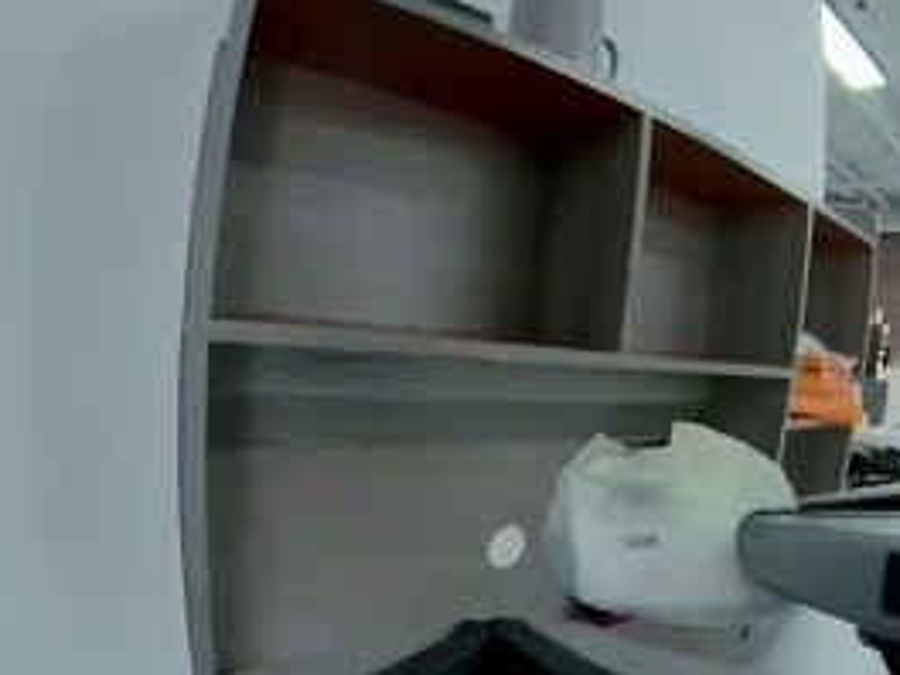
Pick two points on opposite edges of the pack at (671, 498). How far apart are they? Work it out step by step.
Actual size: about 7.9 cm
Endpoints: (643, 619), (690, 423)
Apparent size = sqrt((690 - 643)^2 + (619 - 423)^2) = 202 px
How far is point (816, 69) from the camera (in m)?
0.81
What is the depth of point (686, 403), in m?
0.69
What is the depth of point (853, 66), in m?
2.05
